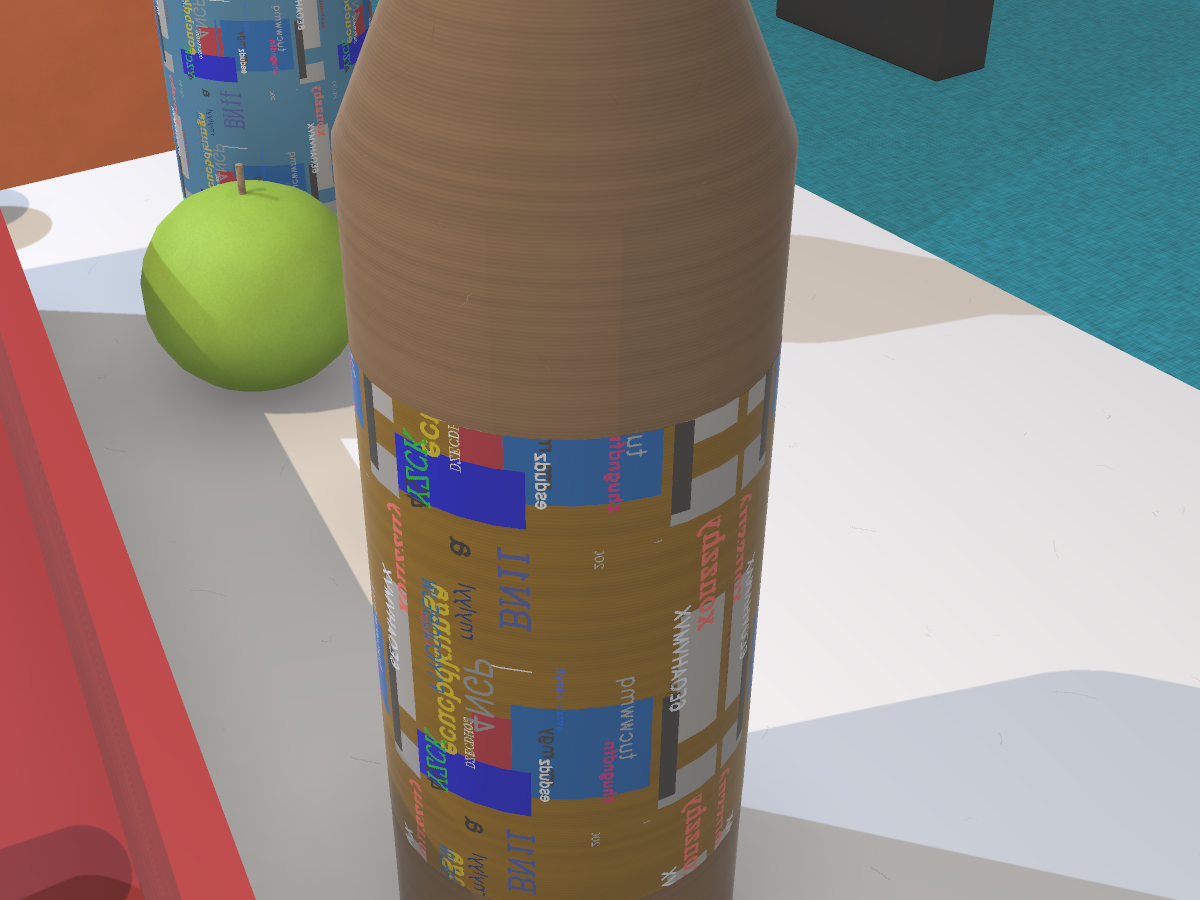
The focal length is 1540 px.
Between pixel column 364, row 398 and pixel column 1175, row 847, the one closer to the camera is pixel column 364, row 398.
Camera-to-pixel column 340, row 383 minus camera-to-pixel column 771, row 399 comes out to twenty-eight centimetres.
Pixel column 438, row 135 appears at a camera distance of twenty-two centimetres.
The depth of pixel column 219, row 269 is forty-nine centimetres.
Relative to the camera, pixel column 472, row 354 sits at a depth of twenty-three centimetres.
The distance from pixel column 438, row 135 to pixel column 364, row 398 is five centimetres.
